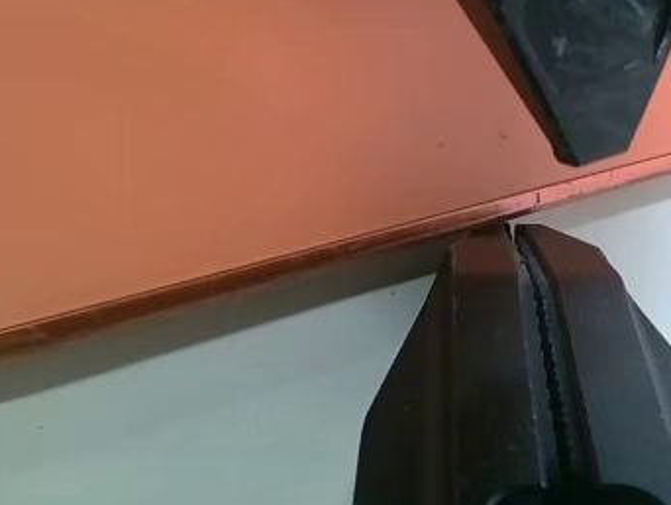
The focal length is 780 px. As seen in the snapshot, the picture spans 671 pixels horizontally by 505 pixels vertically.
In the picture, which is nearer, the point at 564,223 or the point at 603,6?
the point at 603,6

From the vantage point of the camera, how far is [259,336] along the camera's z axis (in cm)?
8.7

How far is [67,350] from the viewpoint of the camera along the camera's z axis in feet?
0.260

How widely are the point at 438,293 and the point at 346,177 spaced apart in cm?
1.8

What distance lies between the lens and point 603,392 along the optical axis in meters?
0.062

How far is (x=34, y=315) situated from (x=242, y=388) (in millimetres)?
23

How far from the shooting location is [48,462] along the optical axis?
0.083 metres

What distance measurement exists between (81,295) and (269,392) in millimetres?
23

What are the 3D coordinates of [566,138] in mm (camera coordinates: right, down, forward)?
(21, -10, 67)

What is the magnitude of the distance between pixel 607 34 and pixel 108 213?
0.049 metres

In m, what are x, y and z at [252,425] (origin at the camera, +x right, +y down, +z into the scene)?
(-0.009, 0.019, 0.090)

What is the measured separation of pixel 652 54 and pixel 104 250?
0.055 meters

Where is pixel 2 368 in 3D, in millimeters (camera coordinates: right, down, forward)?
(-31, 11, 78)

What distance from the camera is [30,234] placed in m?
0.075

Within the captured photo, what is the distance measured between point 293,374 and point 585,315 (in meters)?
0.035

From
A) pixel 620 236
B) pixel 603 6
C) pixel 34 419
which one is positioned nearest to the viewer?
pixel 603 6

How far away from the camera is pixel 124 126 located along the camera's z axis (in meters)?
0.078

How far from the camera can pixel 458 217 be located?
0.091m

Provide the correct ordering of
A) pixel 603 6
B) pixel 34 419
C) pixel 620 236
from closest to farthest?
pixel 603 6 → pixel 34 419 → pixel 620 236

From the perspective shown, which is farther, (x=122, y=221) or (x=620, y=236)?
(x=620, y=236)

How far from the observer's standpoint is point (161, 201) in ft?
0.261

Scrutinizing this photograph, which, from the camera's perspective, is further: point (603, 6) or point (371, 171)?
point (371, 171)

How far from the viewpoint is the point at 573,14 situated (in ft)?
0.200
